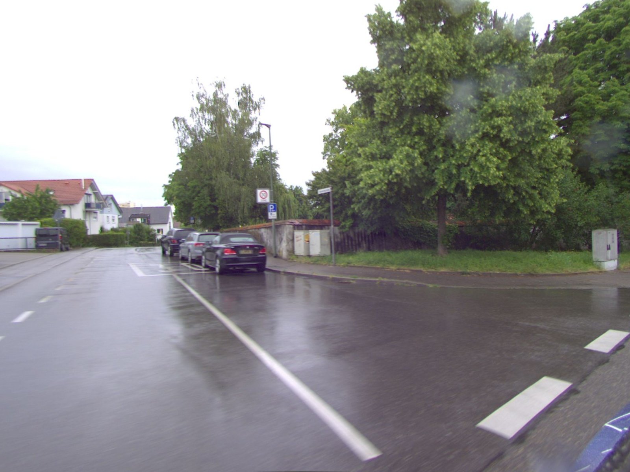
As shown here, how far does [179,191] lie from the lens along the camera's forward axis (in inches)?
1530

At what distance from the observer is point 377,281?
11608 millimetres

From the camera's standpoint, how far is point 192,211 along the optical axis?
128 ft

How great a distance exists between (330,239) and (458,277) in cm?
696

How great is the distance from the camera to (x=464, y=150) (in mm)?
11994

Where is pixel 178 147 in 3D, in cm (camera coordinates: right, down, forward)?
(-1252, -781, 3538)

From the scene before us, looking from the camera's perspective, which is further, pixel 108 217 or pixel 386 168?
pixel 108 217

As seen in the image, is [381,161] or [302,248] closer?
[381,161]

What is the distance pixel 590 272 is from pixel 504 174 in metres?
4.74

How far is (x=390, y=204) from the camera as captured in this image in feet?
51.4

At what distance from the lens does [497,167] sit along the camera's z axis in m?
11.6

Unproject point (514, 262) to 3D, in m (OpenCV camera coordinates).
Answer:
(6.80, 0.87, 13.58)

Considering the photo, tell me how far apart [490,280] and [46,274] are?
572 inches

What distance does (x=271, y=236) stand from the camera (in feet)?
65.8

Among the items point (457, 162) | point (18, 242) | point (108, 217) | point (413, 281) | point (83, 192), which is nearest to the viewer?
point (413, 281)

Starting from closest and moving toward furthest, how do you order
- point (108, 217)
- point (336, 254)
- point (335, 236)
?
point (336, 254), point (335, 236), point (108, 217)

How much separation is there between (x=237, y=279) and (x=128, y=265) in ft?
21.0

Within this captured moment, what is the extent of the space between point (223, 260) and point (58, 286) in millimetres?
4767

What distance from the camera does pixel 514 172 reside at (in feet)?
40.6

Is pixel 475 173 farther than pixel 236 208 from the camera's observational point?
No

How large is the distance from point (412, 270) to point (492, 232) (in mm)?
8929

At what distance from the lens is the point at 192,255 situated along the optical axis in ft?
58.6

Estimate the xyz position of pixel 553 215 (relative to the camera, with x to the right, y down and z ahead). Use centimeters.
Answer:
(1011, -82, 1690)
